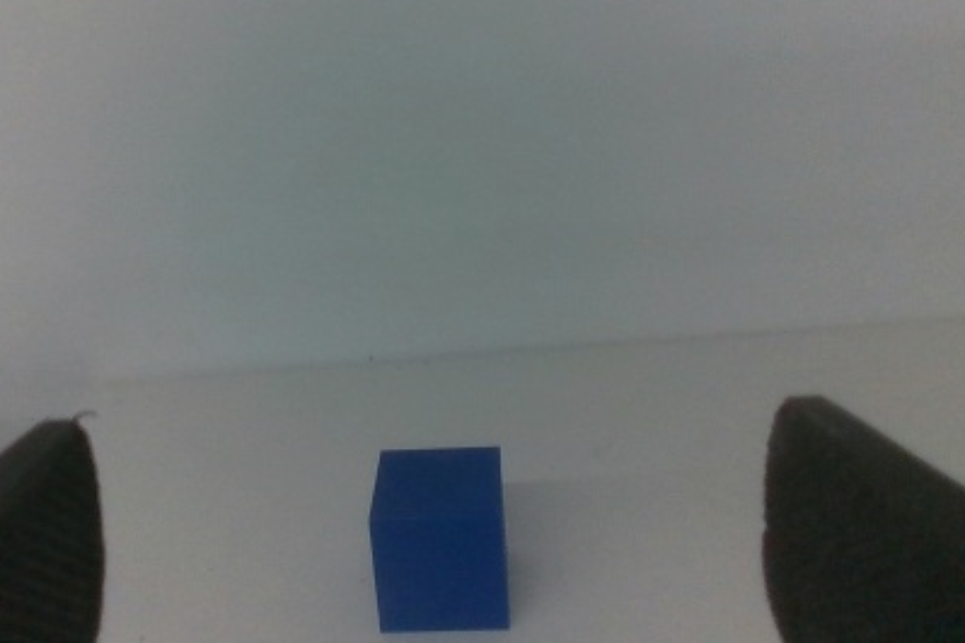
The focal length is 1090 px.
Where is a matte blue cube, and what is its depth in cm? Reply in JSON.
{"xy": [438, 540], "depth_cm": 41.3}
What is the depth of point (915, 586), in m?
0.088
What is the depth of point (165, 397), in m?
0.646
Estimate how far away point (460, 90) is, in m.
0.610
